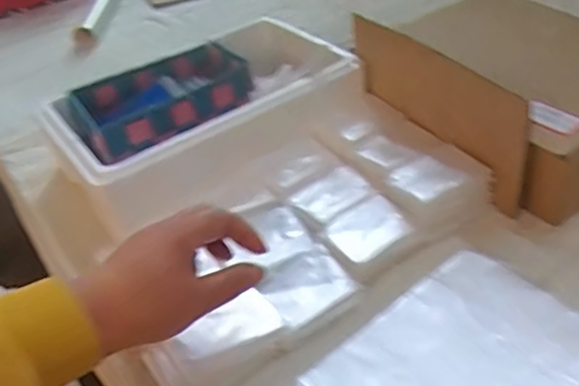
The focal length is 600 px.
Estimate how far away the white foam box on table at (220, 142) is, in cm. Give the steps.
Opposite edges: (71, 180), (335, 45)
Real span ≈ 35.3 cm
Span in the image = √((335 - 71)² + (180 - 45)²) = 297 px
Distance = focal length · real span / span in the image = 600 · 35.3 / 297 = 71.3 cm
